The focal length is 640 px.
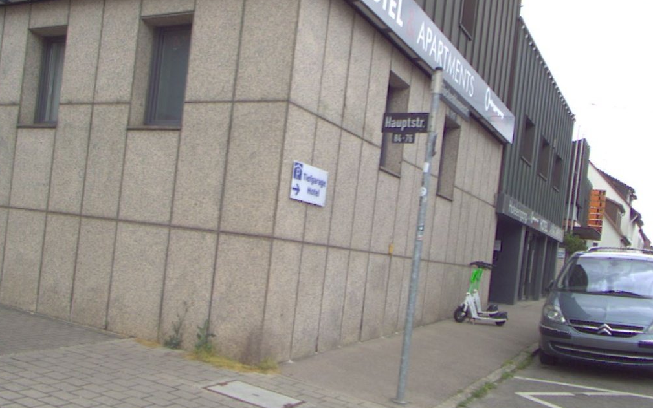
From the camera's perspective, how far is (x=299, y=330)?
7.33m

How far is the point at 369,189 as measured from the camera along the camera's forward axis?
347 inches

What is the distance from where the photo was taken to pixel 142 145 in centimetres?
777

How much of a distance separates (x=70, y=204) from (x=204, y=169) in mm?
2213

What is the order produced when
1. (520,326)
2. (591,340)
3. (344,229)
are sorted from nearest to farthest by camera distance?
(344,229) → (591,340) → (520,326)

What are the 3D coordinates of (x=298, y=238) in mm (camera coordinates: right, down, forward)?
(-318, 379, 7184)

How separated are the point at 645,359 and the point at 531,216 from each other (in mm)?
9840

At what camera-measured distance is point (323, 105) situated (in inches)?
297

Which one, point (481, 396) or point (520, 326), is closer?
point (481, 396)

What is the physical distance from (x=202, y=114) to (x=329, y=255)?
222cm

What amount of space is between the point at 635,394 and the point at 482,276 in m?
5.59

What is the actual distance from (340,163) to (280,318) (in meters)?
2.09

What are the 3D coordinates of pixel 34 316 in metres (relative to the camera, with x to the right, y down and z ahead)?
(-3.87, 1.43, 8.14)

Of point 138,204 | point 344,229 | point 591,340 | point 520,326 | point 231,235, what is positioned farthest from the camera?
point 520,326

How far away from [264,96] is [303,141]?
0.63 m

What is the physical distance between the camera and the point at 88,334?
24.6 feet

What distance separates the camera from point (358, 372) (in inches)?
284

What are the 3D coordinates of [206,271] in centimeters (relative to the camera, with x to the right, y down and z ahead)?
(-135, 74, 711)

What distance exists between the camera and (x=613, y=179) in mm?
63945

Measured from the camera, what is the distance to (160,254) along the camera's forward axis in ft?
24.4

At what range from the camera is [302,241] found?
7.23 metres

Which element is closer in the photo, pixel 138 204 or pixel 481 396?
pixel 481 396
